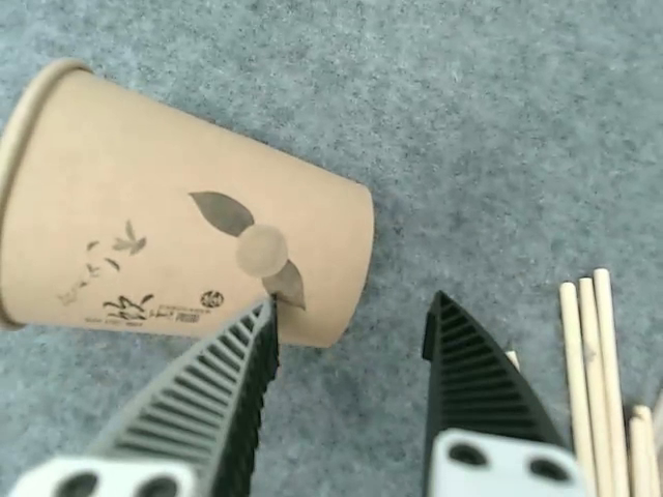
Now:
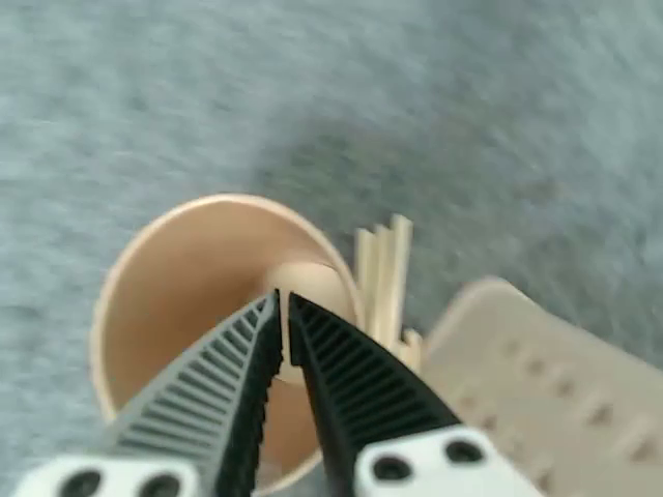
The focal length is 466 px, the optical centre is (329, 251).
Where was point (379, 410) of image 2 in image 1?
on the gripper
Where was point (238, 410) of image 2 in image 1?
on the gripper
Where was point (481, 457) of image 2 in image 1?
on the gripper
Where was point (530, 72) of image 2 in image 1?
out of view
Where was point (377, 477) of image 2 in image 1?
on the gripper
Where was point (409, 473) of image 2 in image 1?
on the gripper
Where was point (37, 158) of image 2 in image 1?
hidden
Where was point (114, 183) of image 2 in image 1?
hidden
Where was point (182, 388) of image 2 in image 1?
on the gripper
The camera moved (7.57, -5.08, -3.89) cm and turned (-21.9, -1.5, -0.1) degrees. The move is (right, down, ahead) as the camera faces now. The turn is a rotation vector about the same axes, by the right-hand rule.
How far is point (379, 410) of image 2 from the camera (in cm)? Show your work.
Match in image 1: it moves with the camera, so can't triangulate
Estimated depth ≈ 8.7 cm
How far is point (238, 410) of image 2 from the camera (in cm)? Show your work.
Match in image 1: it moves with the camera, so can't triangulate
Estimated depth ≈ 9.0 cm
